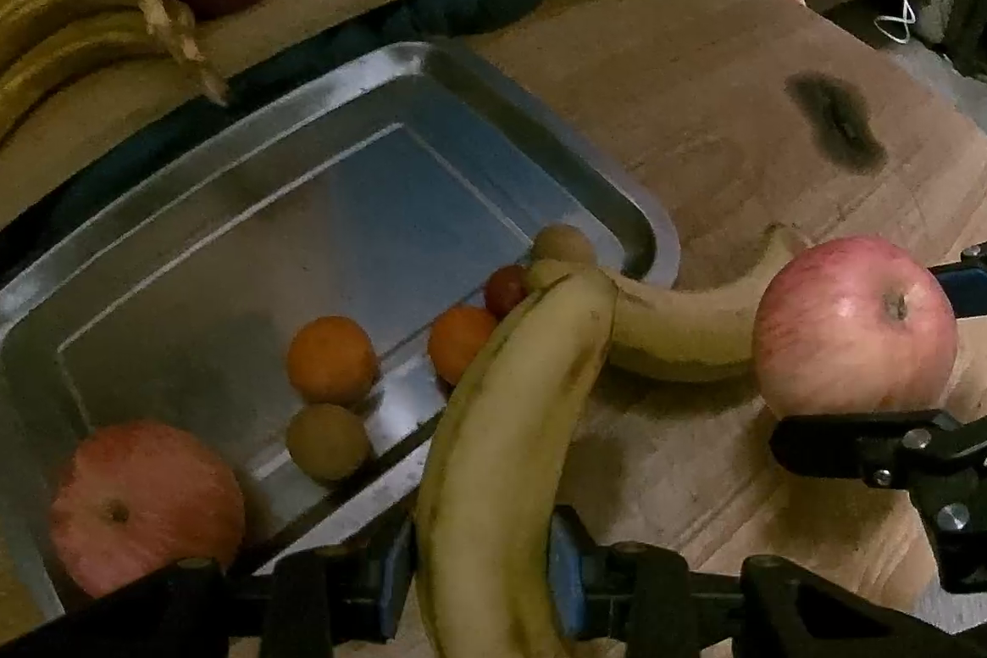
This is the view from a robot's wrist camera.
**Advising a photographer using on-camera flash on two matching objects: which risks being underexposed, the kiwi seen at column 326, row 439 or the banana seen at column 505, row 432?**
The kiwi

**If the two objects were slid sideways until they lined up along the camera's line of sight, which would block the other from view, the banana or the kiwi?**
The banana

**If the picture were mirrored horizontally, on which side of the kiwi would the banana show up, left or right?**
Left

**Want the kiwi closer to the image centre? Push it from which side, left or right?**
Left

